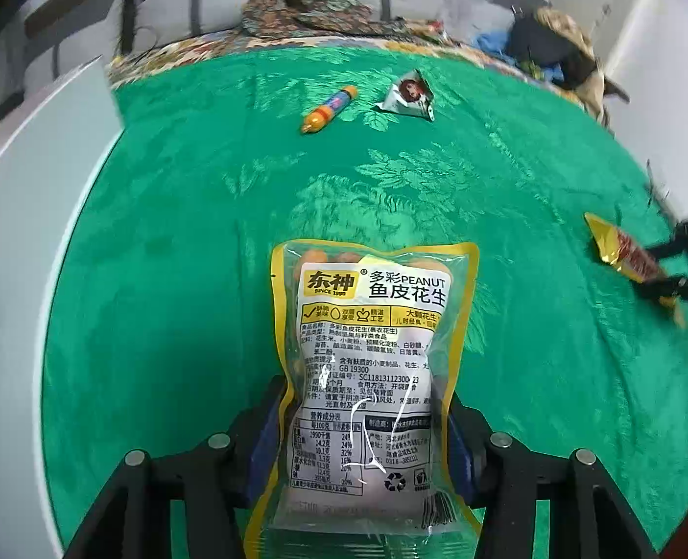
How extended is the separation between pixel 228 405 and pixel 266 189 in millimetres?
132

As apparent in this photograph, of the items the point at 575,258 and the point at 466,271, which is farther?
the point at 575,258

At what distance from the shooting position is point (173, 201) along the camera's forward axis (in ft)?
0.582

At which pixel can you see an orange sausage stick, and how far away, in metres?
[329, 109], 0.226 metres

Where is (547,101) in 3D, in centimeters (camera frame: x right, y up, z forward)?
(37.4, 35.0, 39.9)

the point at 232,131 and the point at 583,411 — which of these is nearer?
the point at 583,411

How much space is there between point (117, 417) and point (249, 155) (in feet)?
0.626

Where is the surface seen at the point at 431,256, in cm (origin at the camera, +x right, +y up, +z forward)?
(3.8, 1.0, 12.7)

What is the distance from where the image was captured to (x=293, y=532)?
2.77 inches

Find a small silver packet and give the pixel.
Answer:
(408, 96)

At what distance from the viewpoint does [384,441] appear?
0.089 meters

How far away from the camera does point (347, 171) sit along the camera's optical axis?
7.89 inches

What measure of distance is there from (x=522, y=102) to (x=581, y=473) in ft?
1.644

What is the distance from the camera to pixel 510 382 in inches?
5.14

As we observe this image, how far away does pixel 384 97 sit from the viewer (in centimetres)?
27.4

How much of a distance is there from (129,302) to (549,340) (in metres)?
0.242

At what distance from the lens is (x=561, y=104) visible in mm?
416

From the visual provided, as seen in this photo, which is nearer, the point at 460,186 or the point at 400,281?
the point at 400,281

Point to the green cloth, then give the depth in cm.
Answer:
(183,261), 15.3 cm

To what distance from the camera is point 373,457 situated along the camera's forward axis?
8.6 centimetres
